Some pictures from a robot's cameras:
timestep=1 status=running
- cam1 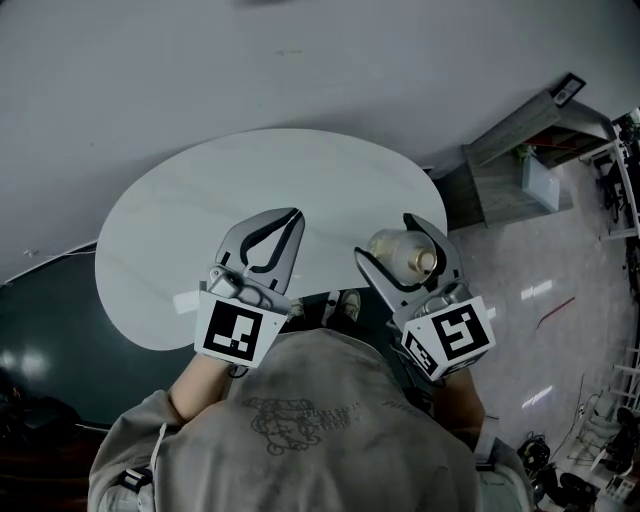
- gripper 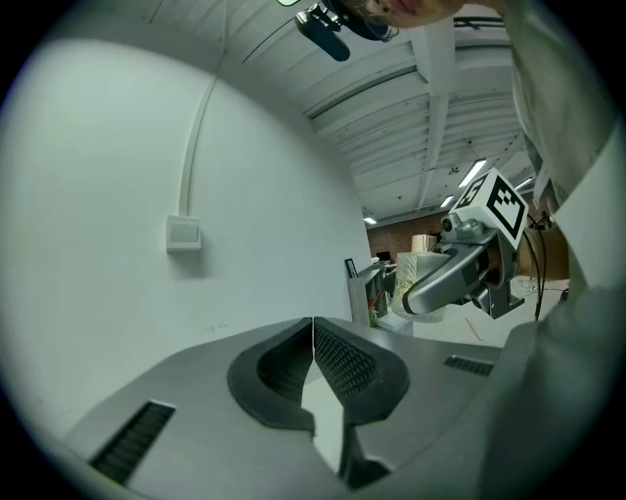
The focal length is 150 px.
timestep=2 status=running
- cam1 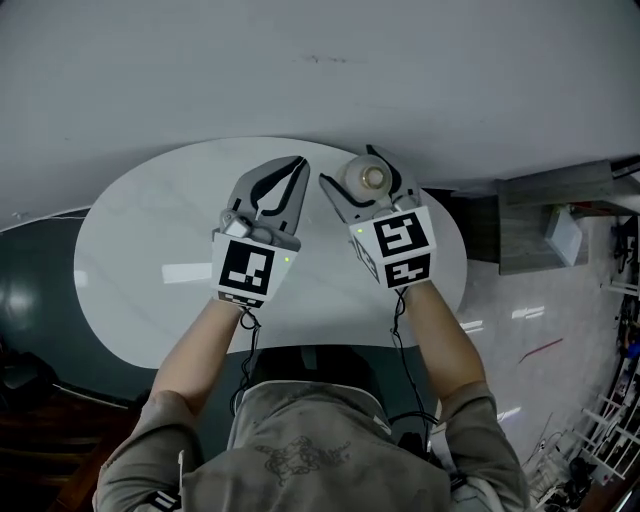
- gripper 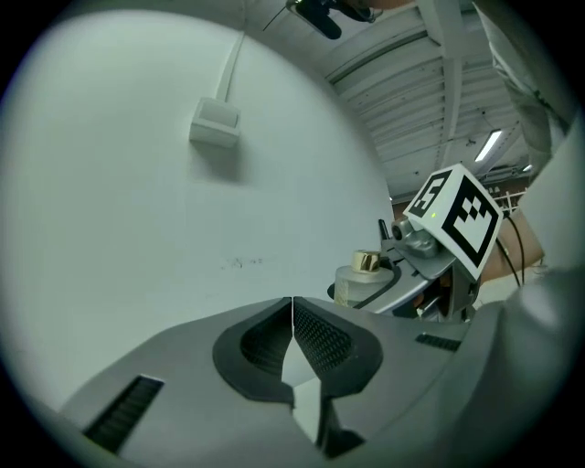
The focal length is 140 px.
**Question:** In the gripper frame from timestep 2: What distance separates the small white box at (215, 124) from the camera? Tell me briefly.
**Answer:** Around 17.5 cm.

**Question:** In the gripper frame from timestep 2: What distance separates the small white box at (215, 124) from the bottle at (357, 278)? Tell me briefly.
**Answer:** Close to 29.9 cm.

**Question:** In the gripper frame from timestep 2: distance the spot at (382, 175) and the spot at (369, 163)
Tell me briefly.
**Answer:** Roughly 52.3 cm.

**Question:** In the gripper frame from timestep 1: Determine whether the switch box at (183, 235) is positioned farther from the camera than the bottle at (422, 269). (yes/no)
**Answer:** Yes.

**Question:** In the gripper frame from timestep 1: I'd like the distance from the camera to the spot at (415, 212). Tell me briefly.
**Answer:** 436.4 cm.

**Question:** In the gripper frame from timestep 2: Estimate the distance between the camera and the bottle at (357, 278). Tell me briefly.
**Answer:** About 12.2 cm from the camera.

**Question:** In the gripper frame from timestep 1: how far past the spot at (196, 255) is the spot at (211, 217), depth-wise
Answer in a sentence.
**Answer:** The spot at (211, 217) is farther by 5.2 cm.

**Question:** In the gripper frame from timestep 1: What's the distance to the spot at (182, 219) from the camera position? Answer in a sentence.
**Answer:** Its depth is about 29.0 cm.

